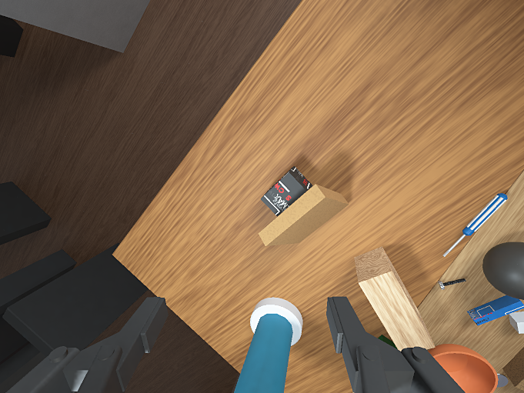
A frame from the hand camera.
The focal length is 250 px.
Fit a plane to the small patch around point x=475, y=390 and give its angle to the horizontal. roughly 69°
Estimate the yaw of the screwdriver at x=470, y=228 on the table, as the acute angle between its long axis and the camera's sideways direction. roughly 62°
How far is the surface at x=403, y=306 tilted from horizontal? roughly 0°
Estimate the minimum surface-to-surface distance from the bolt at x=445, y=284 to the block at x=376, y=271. roughly 1.6 inches
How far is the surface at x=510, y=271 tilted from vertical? roughly 41°
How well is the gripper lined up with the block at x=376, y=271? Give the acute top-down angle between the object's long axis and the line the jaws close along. roughly 59°
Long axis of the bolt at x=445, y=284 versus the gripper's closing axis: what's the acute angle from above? roughly 26°
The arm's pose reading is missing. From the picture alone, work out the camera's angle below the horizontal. roughly 67°
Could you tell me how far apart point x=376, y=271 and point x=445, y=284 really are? roughly 4.6 inches
